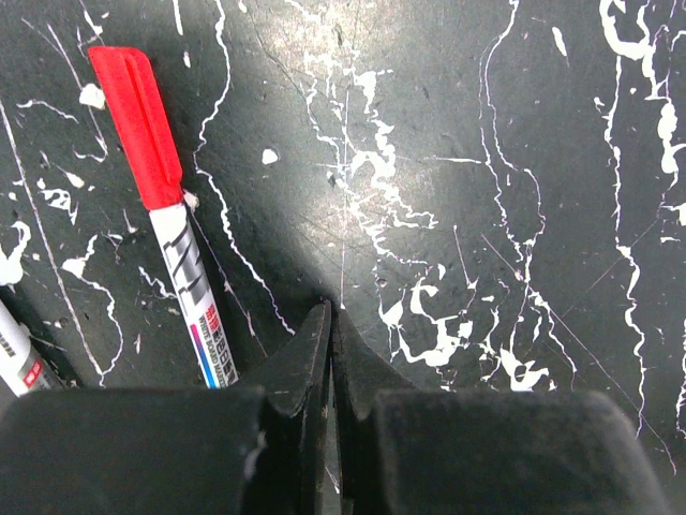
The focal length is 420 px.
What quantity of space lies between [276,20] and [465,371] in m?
0.15

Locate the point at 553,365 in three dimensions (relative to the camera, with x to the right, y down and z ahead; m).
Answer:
(0.100, 0.048, 0.192)

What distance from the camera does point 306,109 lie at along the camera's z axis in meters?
0.12

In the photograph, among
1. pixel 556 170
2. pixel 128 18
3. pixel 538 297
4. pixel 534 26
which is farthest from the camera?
pixel 538 297

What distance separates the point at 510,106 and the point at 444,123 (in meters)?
0.03

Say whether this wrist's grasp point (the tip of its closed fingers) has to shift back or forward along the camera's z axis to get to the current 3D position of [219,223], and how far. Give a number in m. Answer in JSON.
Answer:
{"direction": "back", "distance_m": 0.019}

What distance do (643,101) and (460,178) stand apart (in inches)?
3.01

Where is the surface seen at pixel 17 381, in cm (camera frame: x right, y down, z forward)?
(-9.4, 3.6, 12.2)

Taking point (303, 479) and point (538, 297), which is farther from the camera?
point (538, 297)

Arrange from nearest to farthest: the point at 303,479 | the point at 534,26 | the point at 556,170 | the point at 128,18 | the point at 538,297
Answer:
1. the point at 303,479
2. the point at 128,18
3. the point at 534,26
4. the point at 556,170
5. the point at 538,297

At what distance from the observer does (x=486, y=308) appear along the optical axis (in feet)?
0.56

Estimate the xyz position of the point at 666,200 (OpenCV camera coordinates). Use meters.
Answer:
(0.137, -0.025, 0.173)

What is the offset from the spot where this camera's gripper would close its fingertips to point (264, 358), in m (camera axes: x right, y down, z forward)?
(-0.024, 0.017, 0.003)

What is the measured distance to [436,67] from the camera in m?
0.13

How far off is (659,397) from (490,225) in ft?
0.52

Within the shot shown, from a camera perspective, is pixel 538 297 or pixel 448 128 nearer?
pixel 448 128

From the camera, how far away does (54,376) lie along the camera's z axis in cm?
13.1

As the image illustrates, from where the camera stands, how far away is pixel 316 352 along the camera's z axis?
0.10m

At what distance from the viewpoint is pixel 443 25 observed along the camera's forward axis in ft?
0.41

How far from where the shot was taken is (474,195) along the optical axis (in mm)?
149

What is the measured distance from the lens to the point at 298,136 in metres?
0.13

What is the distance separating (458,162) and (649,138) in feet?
0.27

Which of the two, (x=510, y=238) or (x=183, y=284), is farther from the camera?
(x=510, y=238)

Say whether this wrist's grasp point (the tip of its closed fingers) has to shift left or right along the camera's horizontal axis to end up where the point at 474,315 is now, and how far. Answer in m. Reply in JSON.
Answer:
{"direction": "right", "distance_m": 0.058}

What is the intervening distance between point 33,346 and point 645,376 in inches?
10.53

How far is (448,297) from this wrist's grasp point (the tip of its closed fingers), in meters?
0.05

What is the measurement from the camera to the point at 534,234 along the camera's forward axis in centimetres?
16.2
